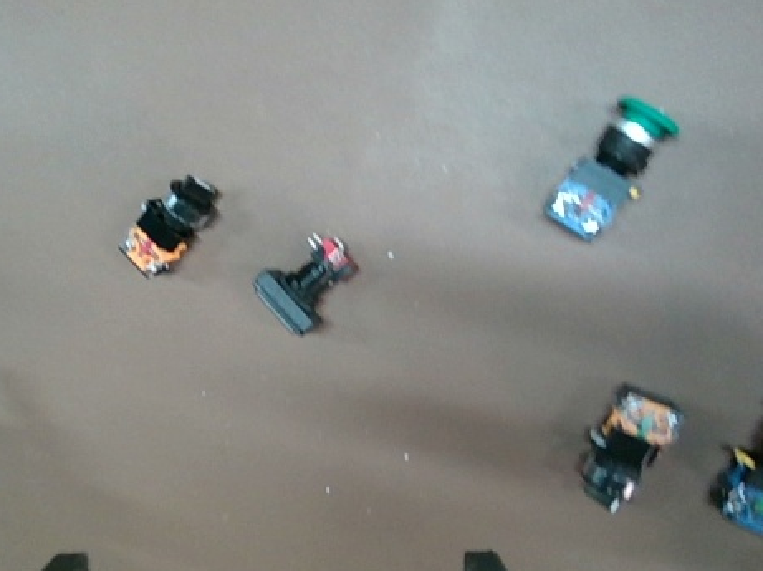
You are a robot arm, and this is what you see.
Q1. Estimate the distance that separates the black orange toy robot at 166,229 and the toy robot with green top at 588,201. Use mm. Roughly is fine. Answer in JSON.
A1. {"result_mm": 276}

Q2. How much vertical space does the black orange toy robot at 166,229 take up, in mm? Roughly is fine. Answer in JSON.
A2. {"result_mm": 32}

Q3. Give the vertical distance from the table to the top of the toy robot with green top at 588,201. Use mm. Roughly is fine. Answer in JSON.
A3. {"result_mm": 29}

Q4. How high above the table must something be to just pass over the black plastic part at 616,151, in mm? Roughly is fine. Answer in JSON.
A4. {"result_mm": 27}

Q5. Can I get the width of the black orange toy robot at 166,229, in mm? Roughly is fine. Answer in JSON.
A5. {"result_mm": 41}

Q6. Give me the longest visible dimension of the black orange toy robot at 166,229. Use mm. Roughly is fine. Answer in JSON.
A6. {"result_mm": 79}

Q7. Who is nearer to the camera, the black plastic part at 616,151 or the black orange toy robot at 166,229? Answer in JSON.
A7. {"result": "black plastic part"}

